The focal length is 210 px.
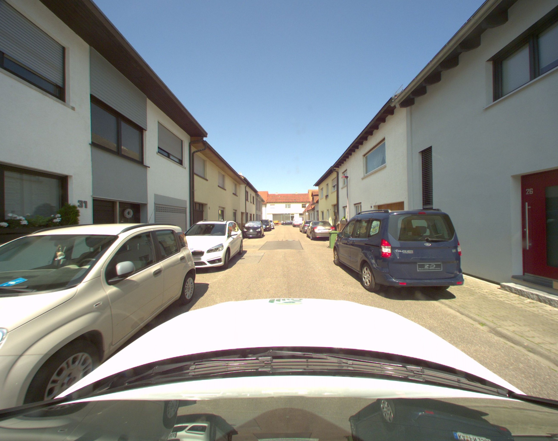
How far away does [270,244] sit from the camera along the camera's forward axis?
42.0ft

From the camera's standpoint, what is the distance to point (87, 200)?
5.12m

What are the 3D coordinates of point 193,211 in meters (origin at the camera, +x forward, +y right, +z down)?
(11.11, -4.76, -0.40)

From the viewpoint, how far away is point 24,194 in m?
4.32

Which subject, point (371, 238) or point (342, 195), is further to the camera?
point (342, 195)

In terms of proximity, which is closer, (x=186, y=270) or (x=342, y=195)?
(x=186, y=270)

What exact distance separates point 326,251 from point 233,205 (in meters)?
12.7

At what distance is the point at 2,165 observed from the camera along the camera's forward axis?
12.0 feet

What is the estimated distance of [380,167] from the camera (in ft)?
34.5

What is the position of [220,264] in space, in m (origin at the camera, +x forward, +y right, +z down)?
(6.32, -1.90, 1.34)

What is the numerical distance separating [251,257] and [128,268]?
20.9 feet

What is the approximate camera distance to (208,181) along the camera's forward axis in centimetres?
1369

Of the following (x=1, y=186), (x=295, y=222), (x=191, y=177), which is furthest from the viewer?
(x=295, y=222)

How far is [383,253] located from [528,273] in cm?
321

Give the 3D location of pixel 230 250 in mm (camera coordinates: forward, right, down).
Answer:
(7219, -1825, 1050)

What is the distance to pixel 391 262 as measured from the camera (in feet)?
12.7

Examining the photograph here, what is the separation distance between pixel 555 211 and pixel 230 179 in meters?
18.6

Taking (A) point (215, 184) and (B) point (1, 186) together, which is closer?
(B) point (1, 186)

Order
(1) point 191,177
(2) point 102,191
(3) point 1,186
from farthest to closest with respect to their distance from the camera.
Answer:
(1) point 191,177
(2) point 102,191
(3) point 1,186

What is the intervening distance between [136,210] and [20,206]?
2.98 meters

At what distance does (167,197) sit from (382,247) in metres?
8.25

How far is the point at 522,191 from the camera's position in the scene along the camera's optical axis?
14.4 ft

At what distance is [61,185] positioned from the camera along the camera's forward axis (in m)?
4.75
